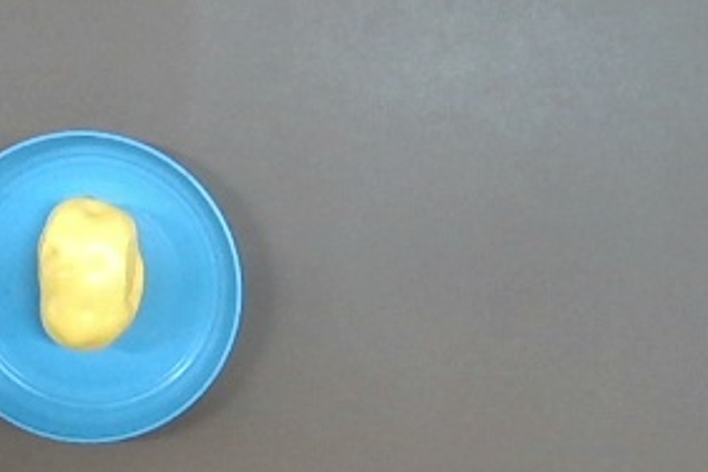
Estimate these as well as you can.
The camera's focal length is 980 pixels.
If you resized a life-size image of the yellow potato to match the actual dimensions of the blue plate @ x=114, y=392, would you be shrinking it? no
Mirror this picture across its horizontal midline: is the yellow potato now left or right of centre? left
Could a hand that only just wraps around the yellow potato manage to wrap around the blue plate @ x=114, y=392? no
